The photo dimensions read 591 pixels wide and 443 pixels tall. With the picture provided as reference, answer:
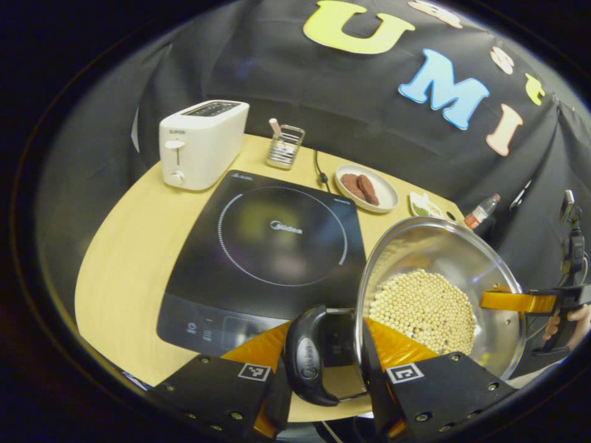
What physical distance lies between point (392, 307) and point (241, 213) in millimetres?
265

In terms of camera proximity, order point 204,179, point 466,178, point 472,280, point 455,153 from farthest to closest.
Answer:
point 466,178, point 455,153, point 204,179, point 472,280

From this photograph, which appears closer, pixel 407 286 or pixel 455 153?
pixel 407 286

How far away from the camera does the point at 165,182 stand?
390mm

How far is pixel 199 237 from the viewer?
0.261m

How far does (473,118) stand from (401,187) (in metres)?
0.502

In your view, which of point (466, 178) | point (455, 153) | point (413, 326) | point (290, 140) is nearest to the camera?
point (413, 326)

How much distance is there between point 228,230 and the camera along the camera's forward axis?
0.931 ft

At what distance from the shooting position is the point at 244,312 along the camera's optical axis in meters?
0.204

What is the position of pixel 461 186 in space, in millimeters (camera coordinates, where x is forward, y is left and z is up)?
(717, -820, 212)

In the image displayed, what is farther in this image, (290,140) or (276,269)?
(290,140)

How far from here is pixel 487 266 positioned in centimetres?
17.2

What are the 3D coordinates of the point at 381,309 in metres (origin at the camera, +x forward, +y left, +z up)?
(0.164, -0.082, -0.101)

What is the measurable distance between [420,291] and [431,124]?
0.720m

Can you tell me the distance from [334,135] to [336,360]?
72.3 centimetres

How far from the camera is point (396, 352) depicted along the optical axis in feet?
0.234

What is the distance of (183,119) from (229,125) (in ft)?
0.357

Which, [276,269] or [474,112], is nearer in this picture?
[276,269]

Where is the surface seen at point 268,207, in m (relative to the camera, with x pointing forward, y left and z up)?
(0.339, 0.047, 0.027)

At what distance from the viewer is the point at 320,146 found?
682 millimetres

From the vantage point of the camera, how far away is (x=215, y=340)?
0.168 meters

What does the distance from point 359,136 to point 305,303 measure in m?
0.661

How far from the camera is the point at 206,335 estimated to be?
0.170 m
